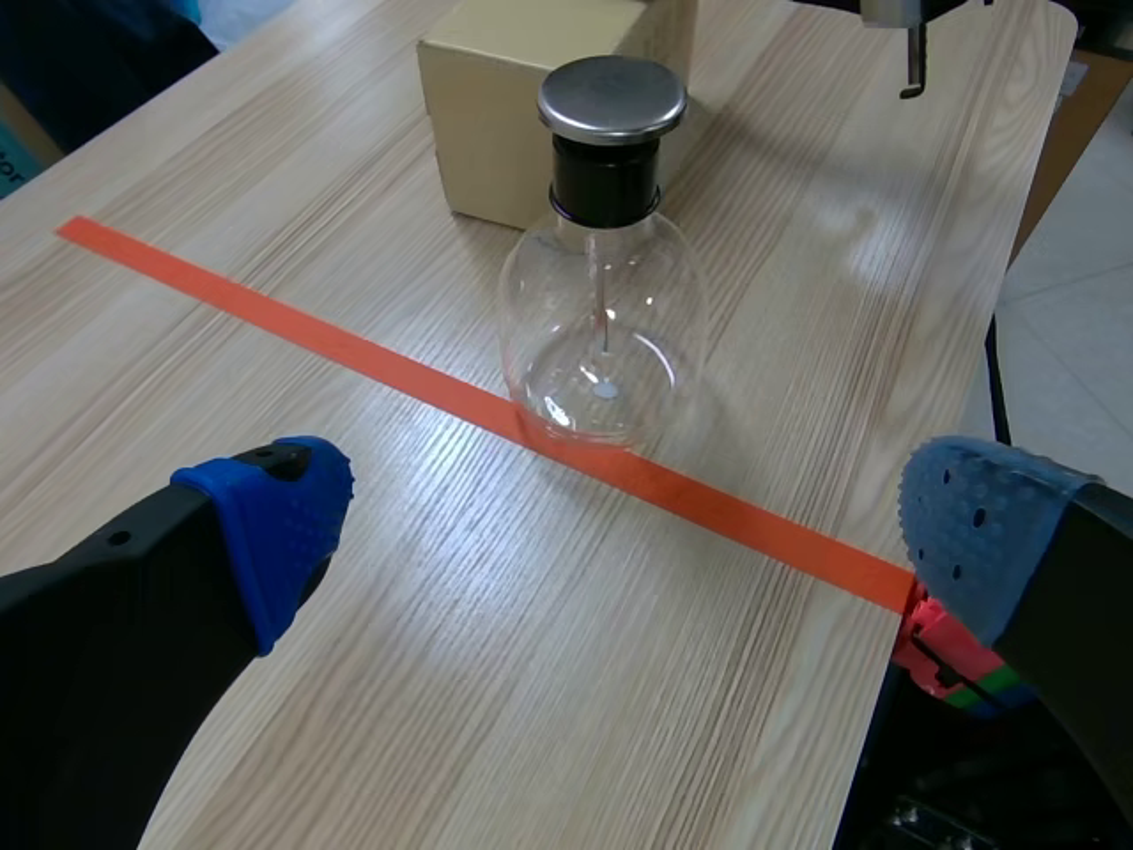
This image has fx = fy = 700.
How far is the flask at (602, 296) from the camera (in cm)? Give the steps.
True size ≈ 15.6 cm
Edge pixels: (602, 57), (602, 443)
Size in the image = 443 - 57 = 386 px
Distance = focal length × true size / size in the image = 700 × 15.6 / 386 = 28.3 cm
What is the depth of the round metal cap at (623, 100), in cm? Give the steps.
True size ≈ 4.6 cm
Edge pixels: (539, 100), (685, 100)
Size in the image = 685 - 539 = 146 px
Distance = focal length × true size / size in the image = 700 × 4.6 / 146 = 22.1 cm
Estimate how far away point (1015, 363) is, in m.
1.346
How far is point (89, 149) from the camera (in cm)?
47.5
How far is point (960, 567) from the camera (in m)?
0.098
